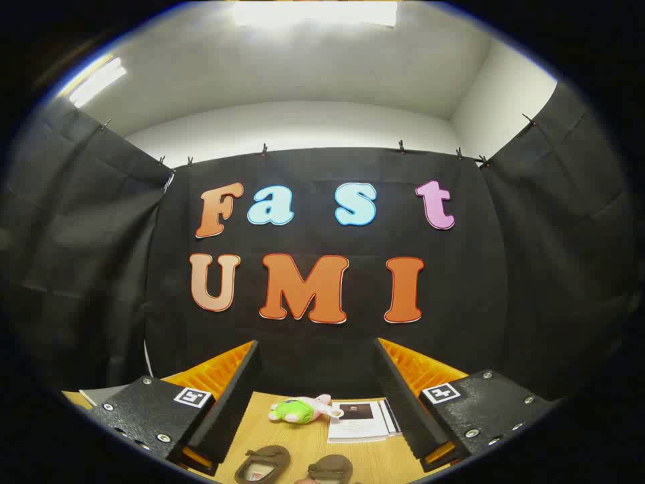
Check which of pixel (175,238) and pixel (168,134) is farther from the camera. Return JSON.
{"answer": "pixel (168,134)"}
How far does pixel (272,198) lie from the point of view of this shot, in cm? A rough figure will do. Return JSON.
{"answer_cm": 106}
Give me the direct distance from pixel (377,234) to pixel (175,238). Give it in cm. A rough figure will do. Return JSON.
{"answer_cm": 106}
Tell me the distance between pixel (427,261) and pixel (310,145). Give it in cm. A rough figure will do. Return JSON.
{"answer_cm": 100}
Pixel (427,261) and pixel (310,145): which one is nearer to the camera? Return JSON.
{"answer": "pixel (427,261)"}
